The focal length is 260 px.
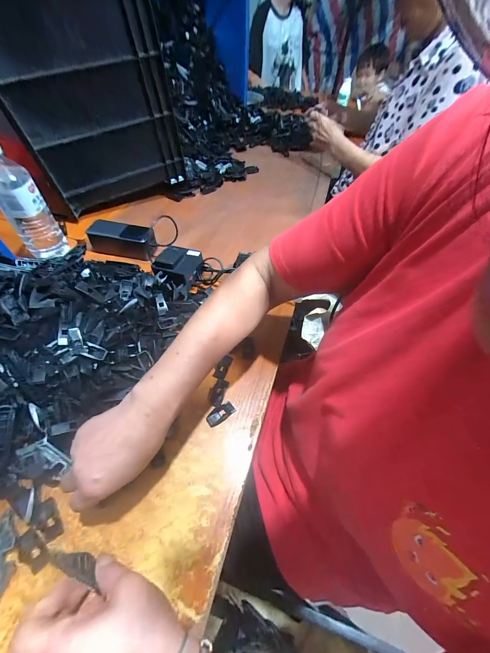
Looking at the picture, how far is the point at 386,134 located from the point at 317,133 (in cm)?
20.3

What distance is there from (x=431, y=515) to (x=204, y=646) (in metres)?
0.199

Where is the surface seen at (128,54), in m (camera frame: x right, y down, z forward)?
(-0.229, -0.537, 0.511)

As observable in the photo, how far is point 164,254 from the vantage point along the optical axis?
0.490 meters

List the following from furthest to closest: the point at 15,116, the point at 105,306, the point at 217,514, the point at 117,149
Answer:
the point at 117,149
the point at 15,116
the point at 105,306
the point at 217,514

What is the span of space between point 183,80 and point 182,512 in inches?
57.03

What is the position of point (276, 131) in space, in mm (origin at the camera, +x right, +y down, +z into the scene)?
(136, -846, 1120)

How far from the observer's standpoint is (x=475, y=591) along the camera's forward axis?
0.514ft

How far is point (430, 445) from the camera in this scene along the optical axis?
20.2 cm

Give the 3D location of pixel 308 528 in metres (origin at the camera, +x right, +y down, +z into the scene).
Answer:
(0.083, 0.263, 0.337)

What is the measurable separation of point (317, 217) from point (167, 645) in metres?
0.404

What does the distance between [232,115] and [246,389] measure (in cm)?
121.6

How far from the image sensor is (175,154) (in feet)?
2.171

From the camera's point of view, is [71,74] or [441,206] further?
[71,74]

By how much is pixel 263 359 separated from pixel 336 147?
0.736 m

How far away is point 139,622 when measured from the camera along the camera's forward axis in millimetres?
204

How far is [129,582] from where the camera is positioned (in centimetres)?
22.5

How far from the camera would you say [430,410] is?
20.6 cm

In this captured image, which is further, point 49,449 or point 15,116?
point 15,116

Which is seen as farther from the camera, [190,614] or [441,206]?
[190,614]

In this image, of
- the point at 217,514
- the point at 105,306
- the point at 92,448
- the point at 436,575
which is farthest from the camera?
the point at 105,306

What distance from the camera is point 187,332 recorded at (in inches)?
12.06

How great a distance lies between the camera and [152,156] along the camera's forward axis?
0.626 meters
